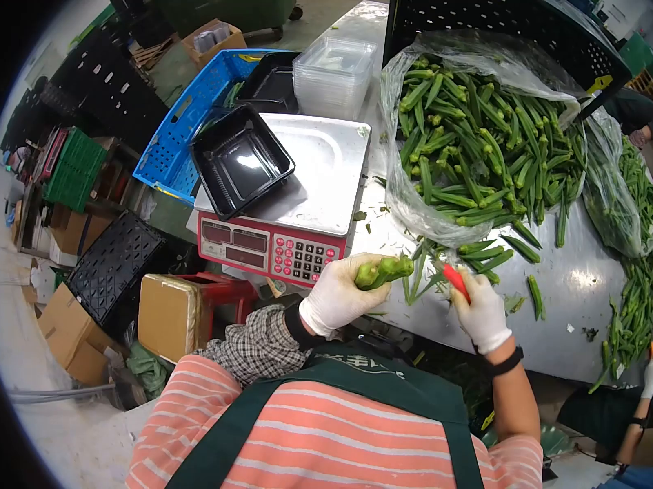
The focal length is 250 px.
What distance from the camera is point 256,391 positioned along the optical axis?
195 mm

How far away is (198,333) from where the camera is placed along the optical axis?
0.827 meters

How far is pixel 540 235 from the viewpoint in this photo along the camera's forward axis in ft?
1.445

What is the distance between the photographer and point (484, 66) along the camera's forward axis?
1.160 ft

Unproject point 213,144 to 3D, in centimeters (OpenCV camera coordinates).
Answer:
(-22.8, -19.3, 42.8)

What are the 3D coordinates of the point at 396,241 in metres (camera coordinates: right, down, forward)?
(0.136, -0.005, 0.476)

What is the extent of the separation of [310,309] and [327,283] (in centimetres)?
3.6

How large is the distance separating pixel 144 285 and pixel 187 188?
445 mm

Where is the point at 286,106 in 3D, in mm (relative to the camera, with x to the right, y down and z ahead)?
(-99, -313, 505)

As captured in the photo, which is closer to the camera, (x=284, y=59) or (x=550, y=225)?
(x=550, y=225)

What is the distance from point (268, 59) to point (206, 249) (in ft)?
1.685

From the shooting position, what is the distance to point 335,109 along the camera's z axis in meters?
0.518

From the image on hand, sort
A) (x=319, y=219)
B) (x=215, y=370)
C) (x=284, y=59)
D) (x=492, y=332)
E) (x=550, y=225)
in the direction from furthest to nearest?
(x=284, y=59), (x=550, y=225), (x=319, y=219), (x=492, y=332), (x=215, y=370)

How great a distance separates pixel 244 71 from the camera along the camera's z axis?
82.0cm

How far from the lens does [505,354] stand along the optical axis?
10.40 inches

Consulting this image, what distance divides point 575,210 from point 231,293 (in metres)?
1.346

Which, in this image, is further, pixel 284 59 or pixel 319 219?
pixel 284 59

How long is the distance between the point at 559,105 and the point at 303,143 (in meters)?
0.639

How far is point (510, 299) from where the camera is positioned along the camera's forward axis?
0.427 meters

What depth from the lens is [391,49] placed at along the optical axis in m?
0.602

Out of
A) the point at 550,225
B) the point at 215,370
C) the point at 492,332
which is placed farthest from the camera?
the point at 550,225

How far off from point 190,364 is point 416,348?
1.101m

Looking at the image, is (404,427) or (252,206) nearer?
(404,427)
